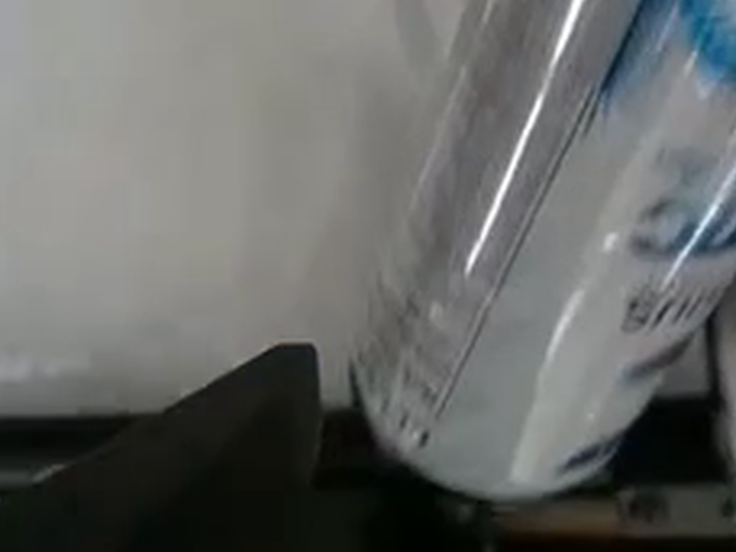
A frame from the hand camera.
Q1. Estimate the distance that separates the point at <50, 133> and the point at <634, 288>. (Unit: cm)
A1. roughly 13.9 centimeters

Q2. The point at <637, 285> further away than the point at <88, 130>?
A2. no

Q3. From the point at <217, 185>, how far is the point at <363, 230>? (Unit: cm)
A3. roughly 3.2 centimeters

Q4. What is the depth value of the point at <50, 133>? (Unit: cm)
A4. roughly 23.1 centimeters

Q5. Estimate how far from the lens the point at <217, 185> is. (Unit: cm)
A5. roughly 22.8 centimeters

